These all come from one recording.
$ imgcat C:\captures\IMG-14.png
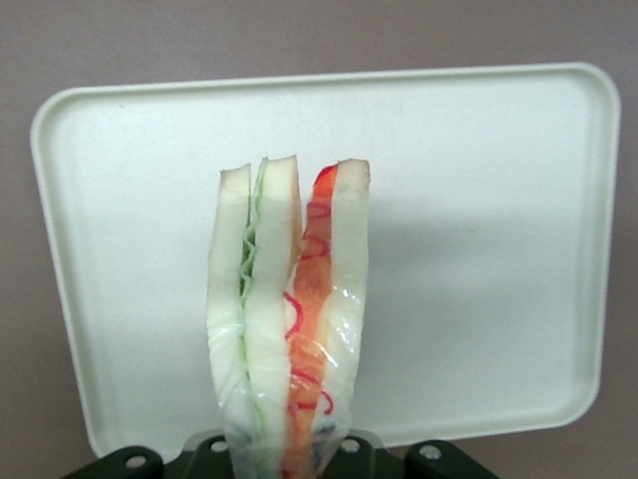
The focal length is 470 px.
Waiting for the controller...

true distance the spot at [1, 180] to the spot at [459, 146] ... 30.1 centimeters
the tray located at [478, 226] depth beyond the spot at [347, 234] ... 21.1 centimeters
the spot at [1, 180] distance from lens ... 30.3 centimeters
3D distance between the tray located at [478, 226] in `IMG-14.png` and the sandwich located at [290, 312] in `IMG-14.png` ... 25.3 centimeters
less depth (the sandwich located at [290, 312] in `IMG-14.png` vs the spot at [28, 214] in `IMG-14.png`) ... The sandwich located at [290, 312] in `IMG-14.png`
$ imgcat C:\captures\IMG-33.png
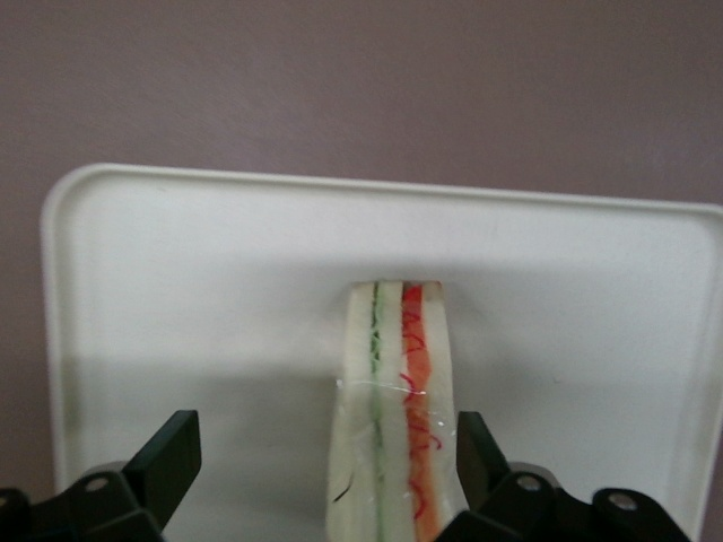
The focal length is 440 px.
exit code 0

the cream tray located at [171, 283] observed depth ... 23.4 centimeters
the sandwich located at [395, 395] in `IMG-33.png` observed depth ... 18.0 centimeters
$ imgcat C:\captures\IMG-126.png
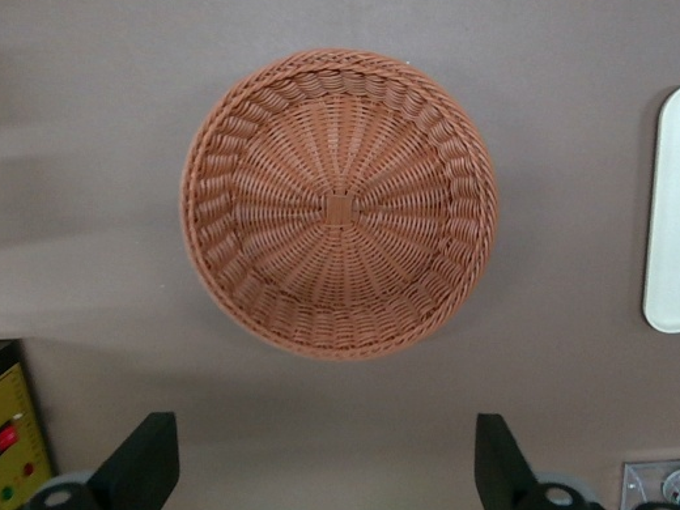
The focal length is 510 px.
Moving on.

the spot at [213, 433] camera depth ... 61.1 centimeters
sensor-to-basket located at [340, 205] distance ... 50.7 centimeters
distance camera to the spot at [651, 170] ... 50.0 centimeters
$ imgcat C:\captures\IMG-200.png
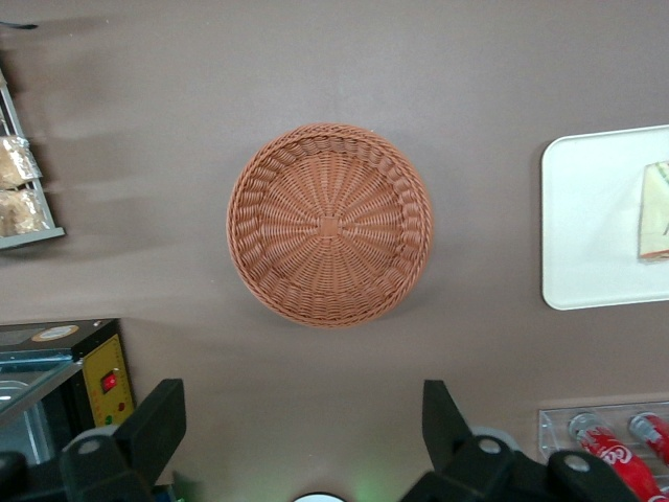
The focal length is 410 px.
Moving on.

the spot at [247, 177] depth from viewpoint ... 56.4 centimeters
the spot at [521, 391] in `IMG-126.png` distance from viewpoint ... 57.9 centimeters
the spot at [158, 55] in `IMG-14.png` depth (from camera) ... 29.8 centimeters
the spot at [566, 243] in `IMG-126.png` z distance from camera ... 52.6 centimeters
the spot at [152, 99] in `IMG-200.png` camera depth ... 59.9 centimeters
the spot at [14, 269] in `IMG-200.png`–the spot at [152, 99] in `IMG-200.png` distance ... 36.6 centimeters
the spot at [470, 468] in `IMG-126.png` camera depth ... 61.3 centimeters
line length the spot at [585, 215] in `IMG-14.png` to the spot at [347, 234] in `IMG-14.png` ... 28.7 centimeters
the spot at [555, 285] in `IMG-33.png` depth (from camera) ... 24.7 centimeters
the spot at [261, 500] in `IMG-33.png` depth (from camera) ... 25.8 centimeters
